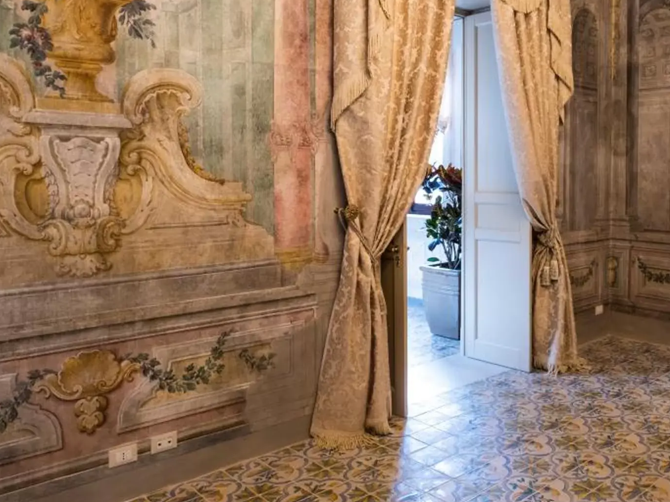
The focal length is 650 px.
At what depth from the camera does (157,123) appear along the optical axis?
3142 mm

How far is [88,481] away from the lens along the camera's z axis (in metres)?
3.17

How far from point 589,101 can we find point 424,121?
205 centimetres

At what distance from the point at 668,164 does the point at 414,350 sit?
2596mm

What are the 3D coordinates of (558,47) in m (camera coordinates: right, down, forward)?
(1.62, -1.49, 4.44)

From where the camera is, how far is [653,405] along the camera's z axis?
12.6 feet

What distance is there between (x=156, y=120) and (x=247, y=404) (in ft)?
4.80

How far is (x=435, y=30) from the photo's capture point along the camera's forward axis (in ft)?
12.4

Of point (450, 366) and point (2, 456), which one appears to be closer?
point (2, 456)

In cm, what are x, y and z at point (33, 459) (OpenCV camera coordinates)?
(-116, 82, 304)

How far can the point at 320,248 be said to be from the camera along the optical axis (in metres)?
3.68

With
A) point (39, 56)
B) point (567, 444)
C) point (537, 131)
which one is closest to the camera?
point (39, 56)

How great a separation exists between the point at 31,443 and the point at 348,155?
1888 mm

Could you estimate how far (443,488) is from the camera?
3.09 m

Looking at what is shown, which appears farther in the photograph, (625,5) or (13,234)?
(625,5)

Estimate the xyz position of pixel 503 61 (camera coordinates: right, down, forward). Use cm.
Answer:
(115, -129, 423)

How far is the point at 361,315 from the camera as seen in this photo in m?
3.66

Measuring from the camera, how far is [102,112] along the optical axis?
118 inches

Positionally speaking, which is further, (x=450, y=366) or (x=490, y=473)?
(x=450, y=366)

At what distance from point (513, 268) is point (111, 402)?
2.76 meters

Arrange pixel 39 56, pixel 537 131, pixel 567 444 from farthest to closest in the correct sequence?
pixel 537 131 → pixel 567 444 → pixel 39 56

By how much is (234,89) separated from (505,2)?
200 cm

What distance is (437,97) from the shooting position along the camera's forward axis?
3818 millimetres
